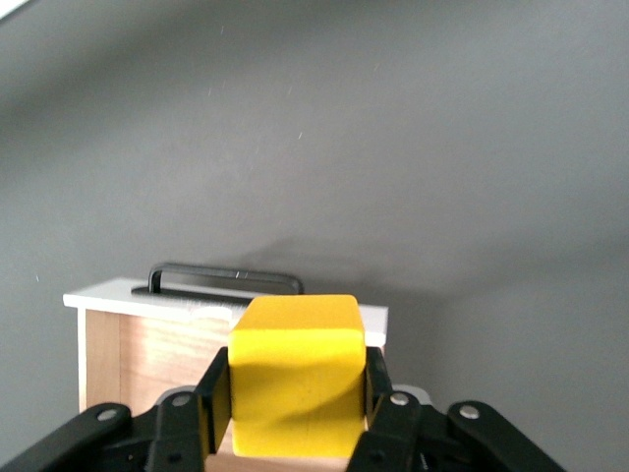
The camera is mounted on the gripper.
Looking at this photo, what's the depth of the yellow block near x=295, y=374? The camera is 137 mm from the yellow block near x=295, y=374.
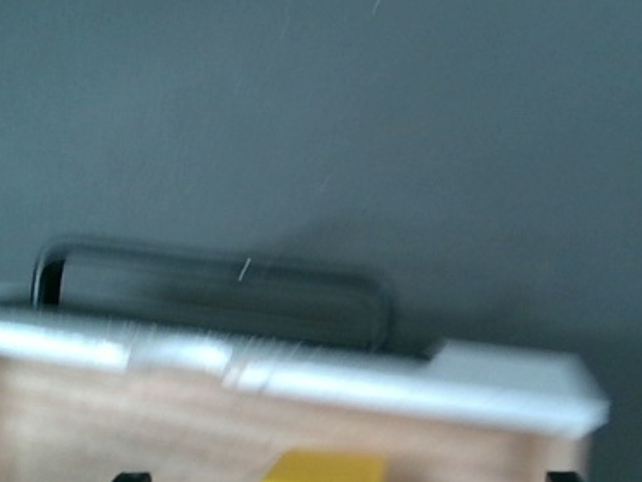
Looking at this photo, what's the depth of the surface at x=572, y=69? The camera is 375 mm from the surface at x=572, y=69.
